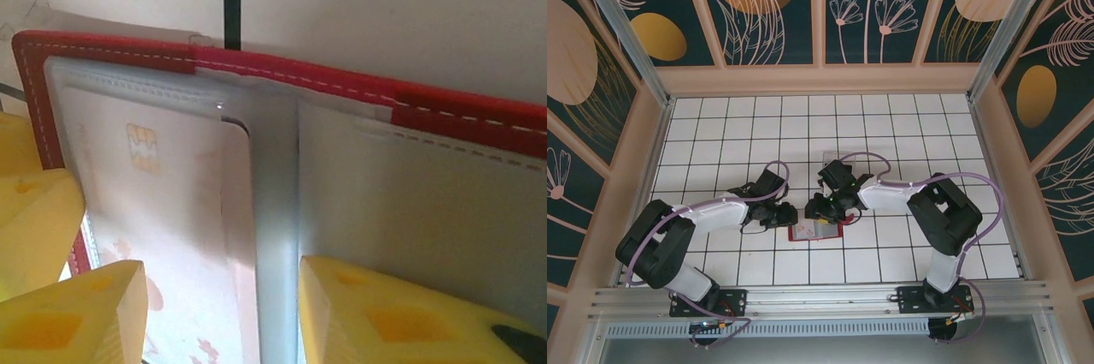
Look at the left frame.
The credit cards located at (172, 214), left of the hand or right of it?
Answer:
left
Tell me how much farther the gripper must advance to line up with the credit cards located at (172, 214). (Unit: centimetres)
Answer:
1.5 cm
